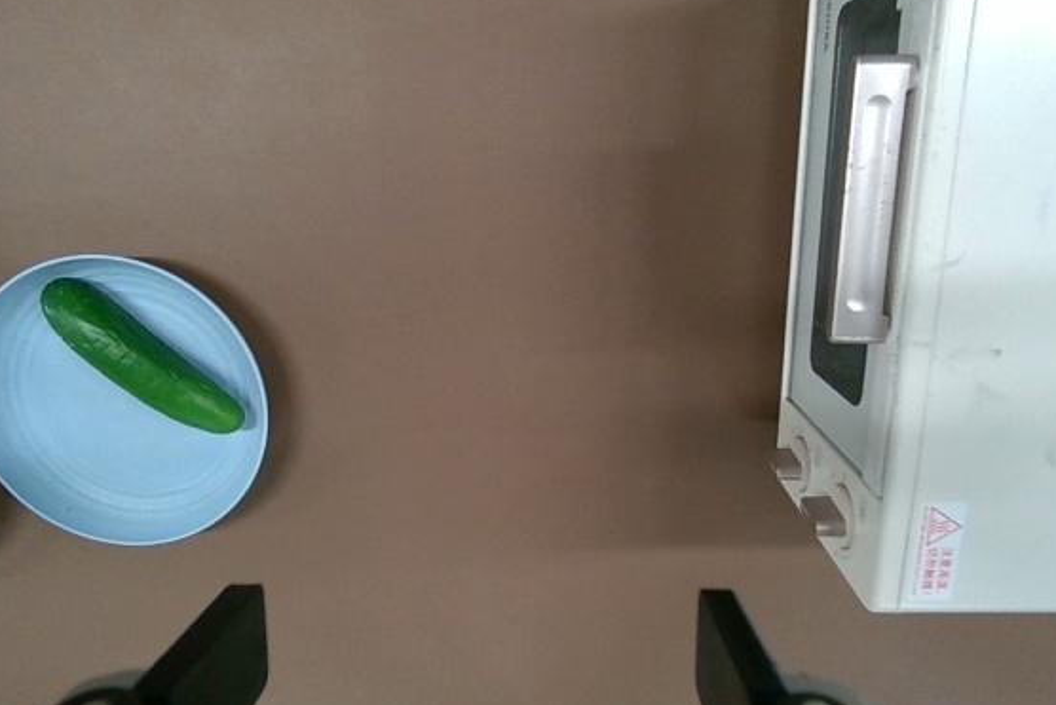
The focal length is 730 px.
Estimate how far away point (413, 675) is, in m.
0.62
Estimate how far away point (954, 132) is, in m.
0.32
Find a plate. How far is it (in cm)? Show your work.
Position in the image: (97, 460)
Endpoints: (113, 257), (113, 542)
Apparent span = 542 - 257 = 285 px
True span ≈ 22.3 cm
Depth = focal length * true span / apparent span = 730 * 22.3 / 285 = 57.1 cm
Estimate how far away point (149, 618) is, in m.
0.61
